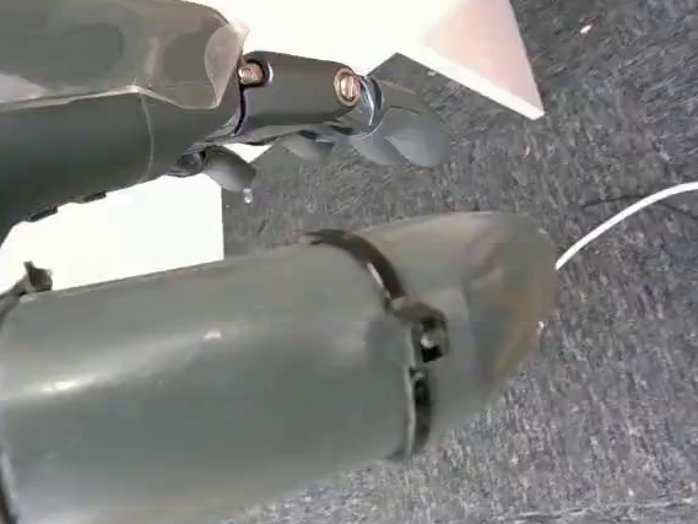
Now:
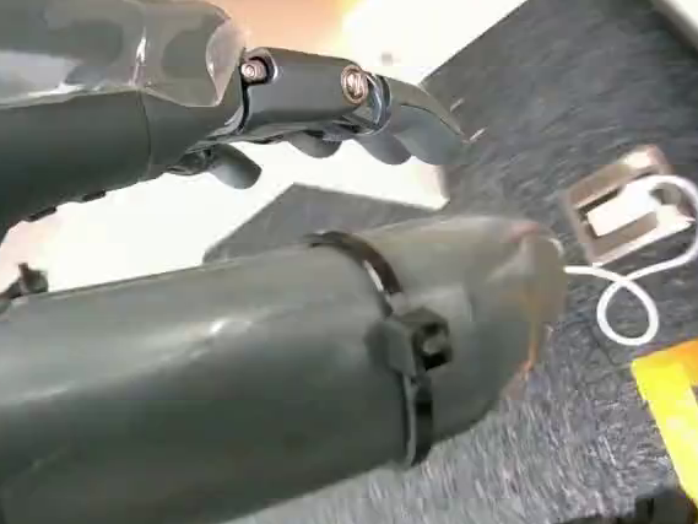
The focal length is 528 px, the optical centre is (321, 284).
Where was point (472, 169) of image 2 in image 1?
[578, 73]
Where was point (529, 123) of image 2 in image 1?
[660, 10]
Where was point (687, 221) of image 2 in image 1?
out of view
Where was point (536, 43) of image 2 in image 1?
out of view
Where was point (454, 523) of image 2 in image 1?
[561, 484]
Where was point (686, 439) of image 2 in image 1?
out of view
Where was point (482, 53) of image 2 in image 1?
out of view
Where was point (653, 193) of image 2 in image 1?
out of view
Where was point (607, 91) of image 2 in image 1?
out of view
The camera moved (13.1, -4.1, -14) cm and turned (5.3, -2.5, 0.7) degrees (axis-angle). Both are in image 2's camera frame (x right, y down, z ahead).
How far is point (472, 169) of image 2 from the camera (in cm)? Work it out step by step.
In image 1: (578, 73)
Lens distortion: small
Corrected for the turn = (578, 73) rotated by (-5.3, 2.5, -0.7) degrees = (596, 121)
Parallax in x = 596 − 472 = 124 px
Pixels from centre = 596 − 321 = 275 px
Depth = (focal length × move right − pixels from centre × move ahead) / parallax = (528 × 13.1 − 275 × (-14)) / 124 = (6916.8 − (-3850)) / 124 = 10766.8 / 124 = 86.8 cm
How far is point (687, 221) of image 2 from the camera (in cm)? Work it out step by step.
In image 1: out of view, so can't triangulate
Depth by eye ≈ 59.5 cm
